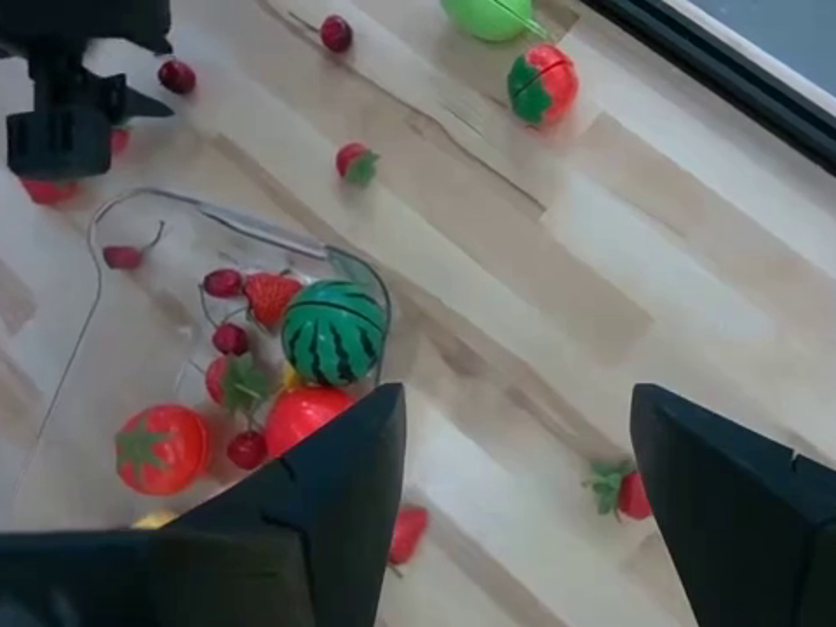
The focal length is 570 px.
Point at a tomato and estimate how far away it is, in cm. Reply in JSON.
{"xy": [162, 436], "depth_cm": 32.7}
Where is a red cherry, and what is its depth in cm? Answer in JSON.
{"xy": [175, 75], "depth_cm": 39.7}
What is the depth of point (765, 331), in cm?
34.4
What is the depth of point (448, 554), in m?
0.35
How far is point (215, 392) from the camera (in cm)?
34.7
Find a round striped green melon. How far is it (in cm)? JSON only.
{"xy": [333, 324], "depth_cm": 31.2}
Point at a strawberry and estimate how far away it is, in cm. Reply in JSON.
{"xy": [270, 289], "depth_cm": 35.6}
